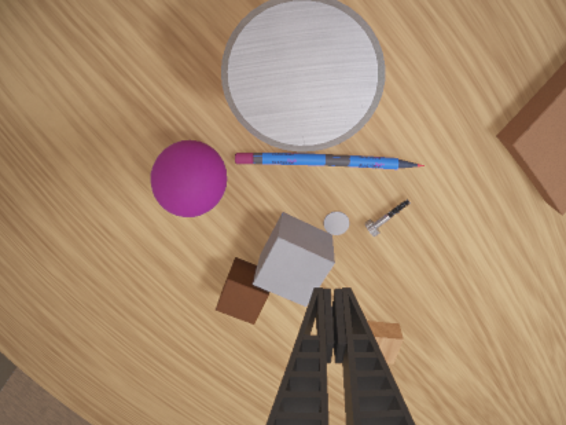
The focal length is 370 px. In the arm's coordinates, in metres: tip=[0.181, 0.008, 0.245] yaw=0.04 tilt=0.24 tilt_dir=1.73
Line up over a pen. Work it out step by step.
Pen: pixel (323, 160)
Spot straight below the gripper: (321, 151)
Error right in the image ≈ 0.002 m
Error up in the image ≈ -0.004 m
Image right, in the arm's axes = (cos(yaw), sin(yaw)) = (cos(0.04), sin(0.04)) = (0.999, 0.040)
Image up, in the arm's axes = (-sin(yaw), cos(yaw)) = (-0.040, 0.999)
Move = error right × image right + error up × image up = 0.002 × (0.999, 0.040) + (-0.004) × (-0.040, 0.999) = (0.002, -0.004) m
Target = tip + move = (0.181, 0.008) + (0.002, -0.004) = (0.183, 0.004) m
Length of the move = √(0.002² + (-0.004)²) = 0.004 m
Lined up before moving (within 0.02 m)? 0.004 < 0.02, so yes
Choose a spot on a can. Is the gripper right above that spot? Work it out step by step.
Can: pixel (302, 73)
Spot straight below the gripper: (321, 151)
Error right in the image ≈ -0.011 m
Error up in the image ≈ 0.064 m
Image right, in the arm's axes = (cos(yaw), sin(yaw)) = (cos(0.04), sin(0.04)) = (0.999, 0.040)
Image up, in the arm's axes = (-sin(yaw), cos(yaw)) = (-0.040, 0.999)
Move = error right × image right + error up × image up = -0.011 × (0.999, 0.040) + 0.064 × (-0.040, 0.999) = (-0.014, 0.063) m
Target = tip + move = (0.181, 0.008) + (-0.014, 0.063) = (0.167, 0.071) m
Length of the move = √((-0.014)² + 0.063²) = 0.065 m
Lined up (within 0.02 m)? 0.065 ≥ 0.02, so no
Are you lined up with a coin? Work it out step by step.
Coin: pixel (335, 223)
Spot straight below the gripper: (321, 151)
Error right in the image ≈ 0.015 m
Error up in the image ≈ -0.059 m
Image right, in the arm's axes = (cos(yaw), sin(yaw)) = (cos(0.04), sin(0.04)) = (0.999, 0.040)
Image up, in the arm's axes = (-sin(yaw), cos(yaw)) = (-0.040, 0.999)
Move = error right × image right + error up × image up = 0.015 × (0.999, 0.040) + (-0.059) × (-0.040, 0.999) = (0.017, -0.058) m
Target = tip + move = (0.181, 0.008) + (0.017, -0.058) = (0.198, -0.050) m
Length of the move = √(0.017² + (-0.058)²) = 0.060 m
Lined up (within 0.02 m)? 0.060 ≥ 0.02, so no
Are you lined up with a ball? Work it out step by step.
Ball: pixel (188, 178)
Spot straight below the gripper: (321, 151)
Error right in the image ≈ -0.086 m
Error up in the image ≈ -0.005 m
Image right, in the arm's axes = (cos(yaw), sin(yaw)) = (cos(0.04), sin(0.04)) = (0.999, 0.040)
Image up, in the arm's axes = (-sin(yaw), cos(yaw)) = (-0.040, 0.999)
Move = error right × image right + error up × image up = -0.086 × (0.999, 0.040) + (-0.005) × (-0.040, 0.999) = (-0.086, -0.008) m
Target = tip + move = (0.181, 0.008) + (-0.086, -0.008) = (0.095, 0.000) m
Length of the move = √((-0.086)² + (-0.008)²) = 0.086 m
Lined up (within 0.02 m)? 0.086 ≥ 0.02, so no
